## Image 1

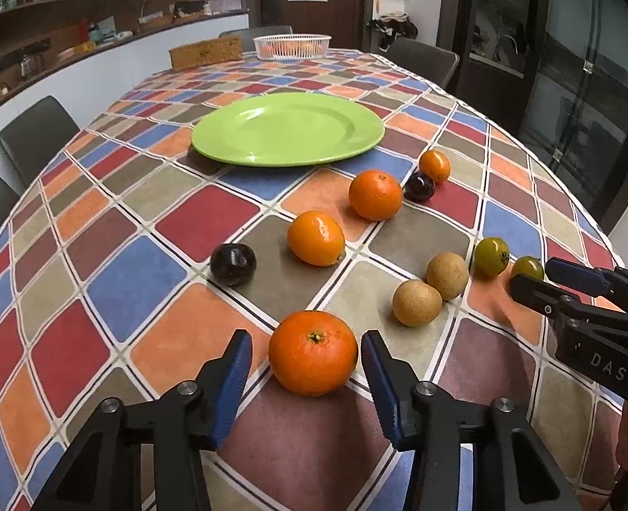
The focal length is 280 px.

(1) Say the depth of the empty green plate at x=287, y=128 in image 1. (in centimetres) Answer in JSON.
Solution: {"value_cm": 30.9}
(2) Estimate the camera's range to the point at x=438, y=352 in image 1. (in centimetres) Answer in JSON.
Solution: {"value_cm": 13.9}
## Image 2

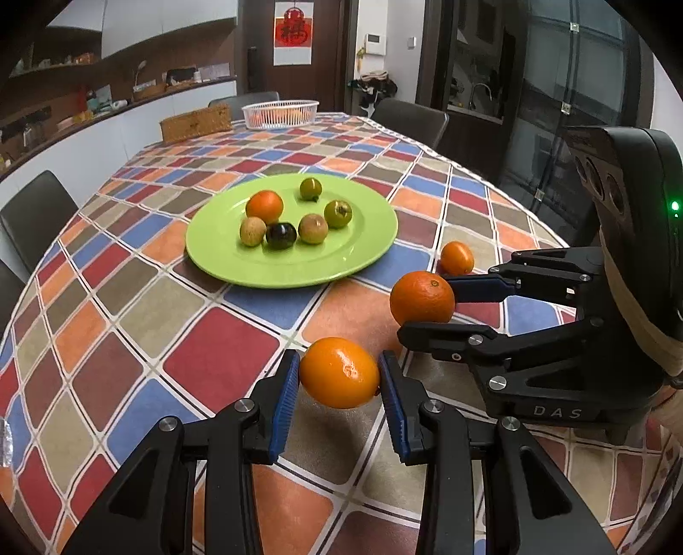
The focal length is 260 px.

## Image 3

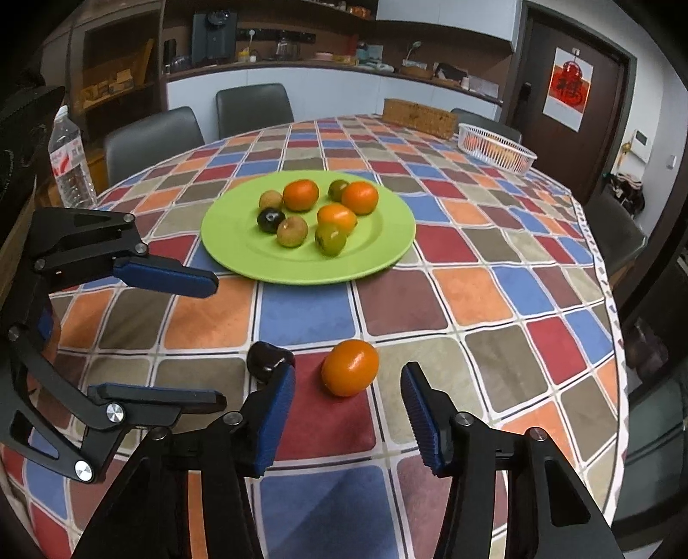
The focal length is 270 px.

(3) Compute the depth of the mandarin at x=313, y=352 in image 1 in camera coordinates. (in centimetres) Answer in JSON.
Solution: {"value_cm": 10.9}
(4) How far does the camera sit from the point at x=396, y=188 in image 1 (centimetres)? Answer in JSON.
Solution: {"value_cm": 19.2}
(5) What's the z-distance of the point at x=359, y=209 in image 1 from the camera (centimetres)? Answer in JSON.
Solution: {"value_cm": 19.6}
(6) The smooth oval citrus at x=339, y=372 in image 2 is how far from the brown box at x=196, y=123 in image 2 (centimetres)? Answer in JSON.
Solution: {"value_cm": 95.8}
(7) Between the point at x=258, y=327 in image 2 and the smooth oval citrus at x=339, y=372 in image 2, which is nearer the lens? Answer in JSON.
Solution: {"value": "smooth oval citrus at x=339, y=372 in image 2"}
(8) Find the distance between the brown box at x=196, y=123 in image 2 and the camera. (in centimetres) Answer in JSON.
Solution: {"value_cm": 66.6}
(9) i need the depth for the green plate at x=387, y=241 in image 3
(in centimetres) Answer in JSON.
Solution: {"value_cm": 24.1}
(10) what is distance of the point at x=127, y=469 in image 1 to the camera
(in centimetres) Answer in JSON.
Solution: {"value_cm": 4.4}
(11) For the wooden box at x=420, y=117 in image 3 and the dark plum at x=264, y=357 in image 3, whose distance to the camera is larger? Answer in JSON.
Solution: {"value": "wooden box"}
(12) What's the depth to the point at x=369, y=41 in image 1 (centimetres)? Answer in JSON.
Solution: {"value_cm": 179.8}
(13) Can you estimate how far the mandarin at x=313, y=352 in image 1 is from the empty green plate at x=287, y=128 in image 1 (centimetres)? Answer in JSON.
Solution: {"value_cm": 28.0}
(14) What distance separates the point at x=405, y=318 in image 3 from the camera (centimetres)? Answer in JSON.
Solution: {"value_cm": 20.1}
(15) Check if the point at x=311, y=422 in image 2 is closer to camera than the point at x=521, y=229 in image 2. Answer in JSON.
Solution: {"value": true}
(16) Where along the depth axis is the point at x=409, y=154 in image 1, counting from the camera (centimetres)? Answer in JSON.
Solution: {"value_cm": 28.6}
